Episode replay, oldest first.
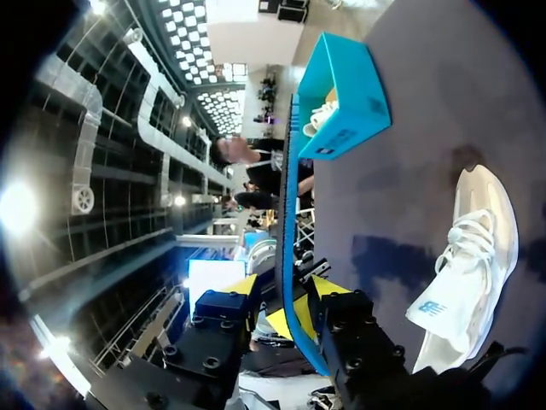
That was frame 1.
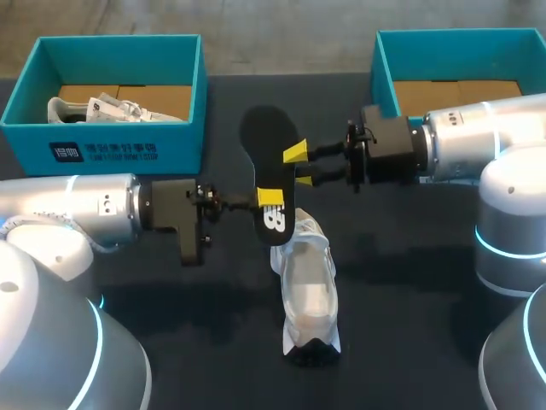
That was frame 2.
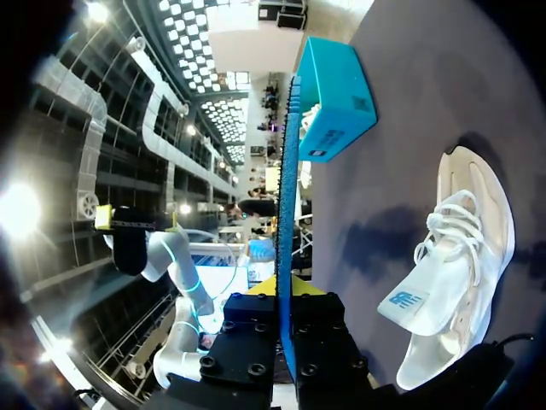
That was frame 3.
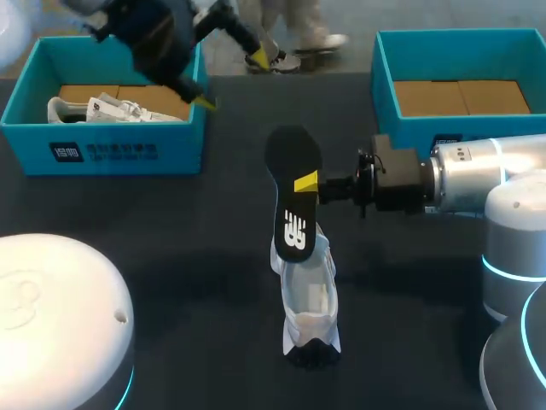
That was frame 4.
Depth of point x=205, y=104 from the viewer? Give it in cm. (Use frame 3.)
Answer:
672.7
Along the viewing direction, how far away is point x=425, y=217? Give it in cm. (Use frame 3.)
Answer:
23.0
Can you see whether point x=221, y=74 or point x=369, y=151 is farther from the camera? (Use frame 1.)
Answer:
point x=221, y=74
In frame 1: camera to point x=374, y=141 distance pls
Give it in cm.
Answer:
40.2
